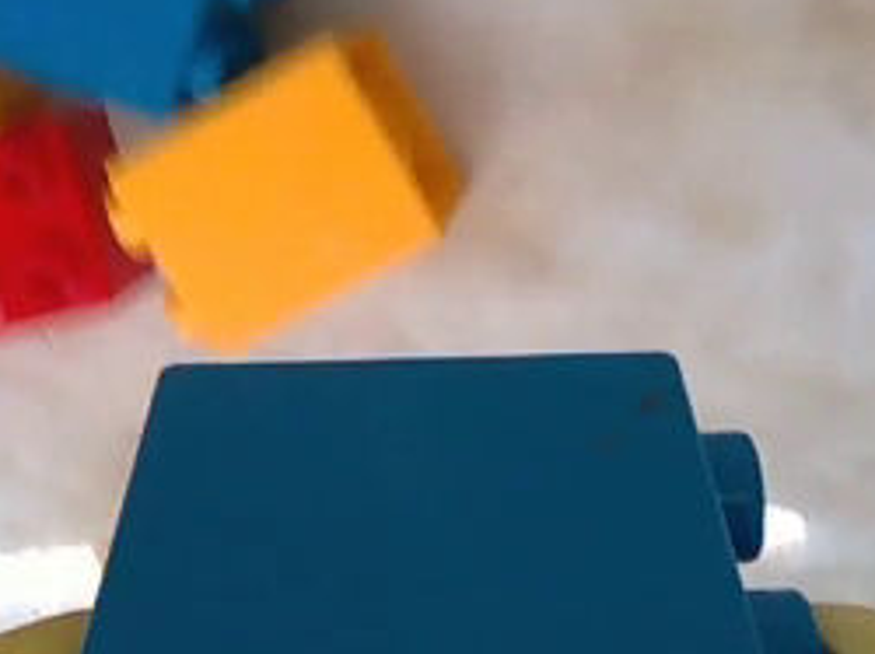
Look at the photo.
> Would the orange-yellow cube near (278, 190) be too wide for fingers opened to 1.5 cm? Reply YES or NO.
YES
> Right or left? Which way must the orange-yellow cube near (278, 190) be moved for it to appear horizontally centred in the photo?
right
